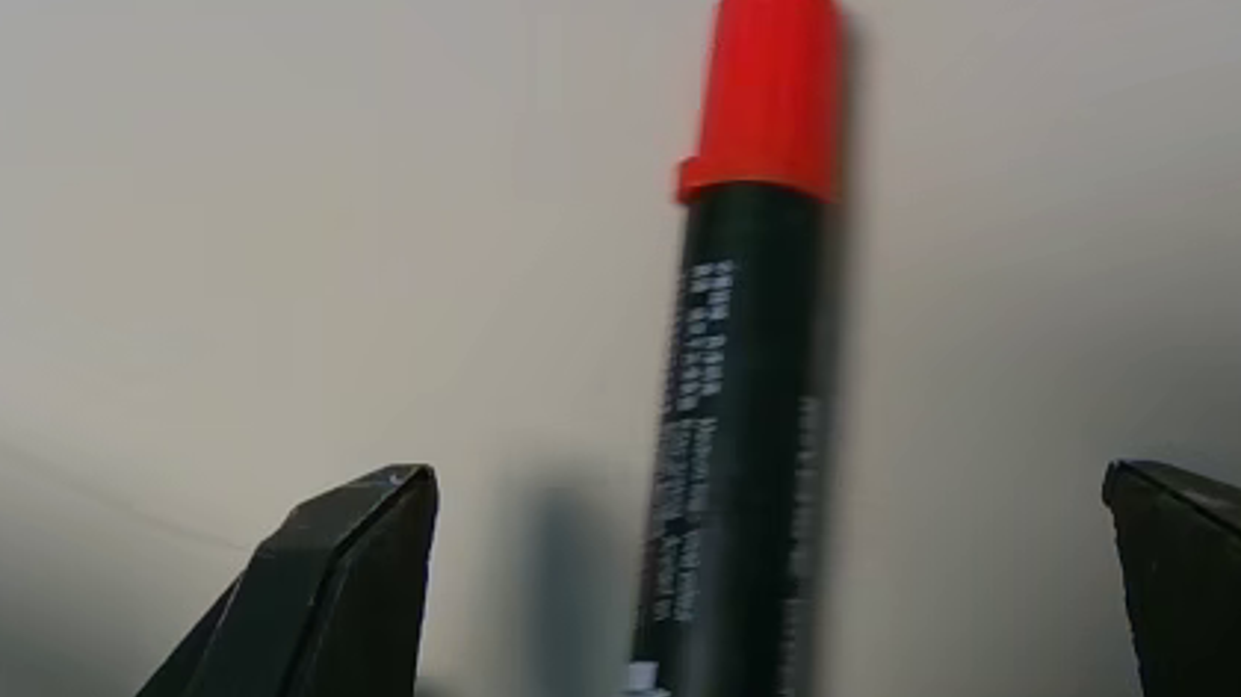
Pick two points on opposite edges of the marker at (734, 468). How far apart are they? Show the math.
Physical size ≈ 1.7 cm
Opposite edges: (656, 461), (815, 477)
Size in pixels = √((815 - 656)² + (477 - 461)²) = 160 px
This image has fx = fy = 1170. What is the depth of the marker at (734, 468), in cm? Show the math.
Depth = focal length · physical size / size in pixels = 1170 · 1.7 / 160 = 12.4 cm
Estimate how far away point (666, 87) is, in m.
0.15
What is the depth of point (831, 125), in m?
0.14
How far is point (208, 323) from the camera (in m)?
0.15
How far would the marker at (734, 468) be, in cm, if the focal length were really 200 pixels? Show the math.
Depth = focal length · physical size / size in pixels = 200 · 1.7 / 160 = 2.1 cm
